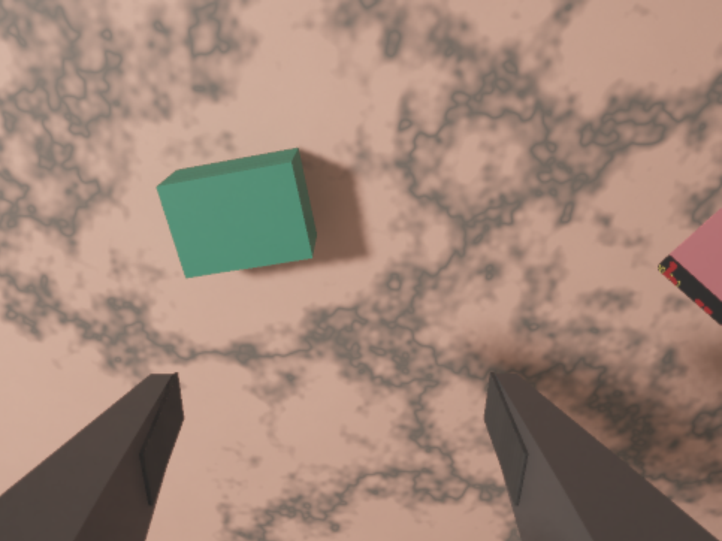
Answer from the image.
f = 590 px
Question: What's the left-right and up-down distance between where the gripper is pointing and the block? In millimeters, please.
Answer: left: 36 mm, then up: 21 mm

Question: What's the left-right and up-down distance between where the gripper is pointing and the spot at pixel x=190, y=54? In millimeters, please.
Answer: left: 55 mm, then up: 75 mm

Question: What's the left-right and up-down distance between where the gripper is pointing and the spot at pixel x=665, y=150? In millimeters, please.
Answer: right: 131 mm, then up: 40 mm

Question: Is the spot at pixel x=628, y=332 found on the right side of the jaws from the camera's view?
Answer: yes

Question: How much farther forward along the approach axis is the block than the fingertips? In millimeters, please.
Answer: 86 mm

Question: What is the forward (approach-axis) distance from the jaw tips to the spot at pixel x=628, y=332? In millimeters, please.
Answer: 105 mm

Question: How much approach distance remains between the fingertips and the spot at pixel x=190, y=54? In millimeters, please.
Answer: 114 mm

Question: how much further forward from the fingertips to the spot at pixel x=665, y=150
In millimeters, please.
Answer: 106 mm

